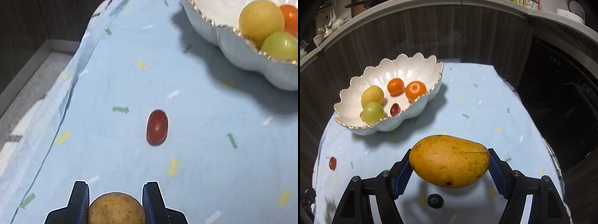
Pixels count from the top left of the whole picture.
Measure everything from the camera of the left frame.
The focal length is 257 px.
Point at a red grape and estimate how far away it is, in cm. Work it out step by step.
Position in the image: (157, 126)
Opposite edges: (154, 146), (160, 109)
Size in the image = √((160 − 154)² + (146 − 109)²) = 37 px
Physical size ≈ 3.1 cm
Depth = focal length × physical size / size in the image = 257 × 3.1 / 37 = 21.5 cm
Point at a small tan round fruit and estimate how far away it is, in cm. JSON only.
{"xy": [117, 219], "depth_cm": 9.8}
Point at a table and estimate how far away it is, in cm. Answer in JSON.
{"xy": [222, 174], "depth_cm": 18.6}
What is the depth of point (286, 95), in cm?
22.5
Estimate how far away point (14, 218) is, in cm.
17.7
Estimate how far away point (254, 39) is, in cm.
23.9
